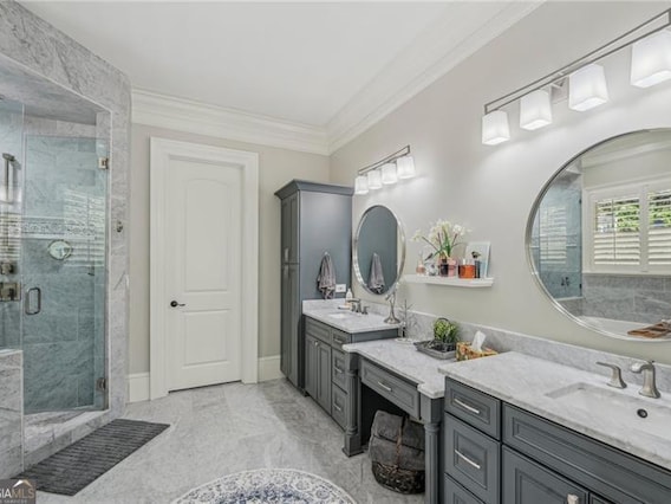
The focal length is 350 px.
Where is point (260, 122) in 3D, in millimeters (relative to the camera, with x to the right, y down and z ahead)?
(-817, -1416, 3817)

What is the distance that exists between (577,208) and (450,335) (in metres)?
1.02

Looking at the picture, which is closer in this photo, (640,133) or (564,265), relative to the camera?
(640,133)

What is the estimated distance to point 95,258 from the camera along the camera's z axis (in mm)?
3005

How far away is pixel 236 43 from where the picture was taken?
255cm

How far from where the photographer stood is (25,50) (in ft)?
7.28

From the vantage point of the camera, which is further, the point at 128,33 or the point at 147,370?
the point at 147,370

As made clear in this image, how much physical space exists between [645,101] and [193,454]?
318 cm

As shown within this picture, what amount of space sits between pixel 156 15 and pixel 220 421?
302cm

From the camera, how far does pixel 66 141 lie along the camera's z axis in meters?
3.05

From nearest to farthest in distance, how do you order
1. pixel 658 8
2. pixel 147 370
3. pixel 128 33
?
1. pixel 658 8
2. pixel 128 33
3. pixel 147 370

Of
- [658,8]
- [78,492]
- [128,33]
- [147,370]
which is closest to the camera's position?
[658,8]

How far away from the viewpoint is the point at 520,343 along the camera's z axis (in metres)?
1.85

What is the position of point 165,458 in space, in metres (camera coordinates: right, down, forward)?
(-1.15, 1.40, 2.38)

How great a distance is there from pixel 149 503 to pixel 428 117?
3014 millimetres

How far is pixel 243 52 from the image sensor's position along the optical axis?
2657 millimetres

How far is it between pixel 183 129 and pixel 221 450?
294cm

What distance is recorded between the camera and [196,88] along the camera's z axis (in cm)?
322

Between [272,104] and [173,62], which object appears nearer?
[173,62]

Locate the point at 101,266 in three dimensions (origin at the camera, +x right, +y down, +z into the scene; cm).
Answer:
(-199, 13, 298)

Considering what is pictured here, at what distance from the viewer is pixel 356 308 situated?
10.9ft

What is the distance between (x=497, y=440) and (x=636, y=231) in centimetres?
104

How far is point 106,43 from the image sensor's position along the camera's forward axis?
2.60 m
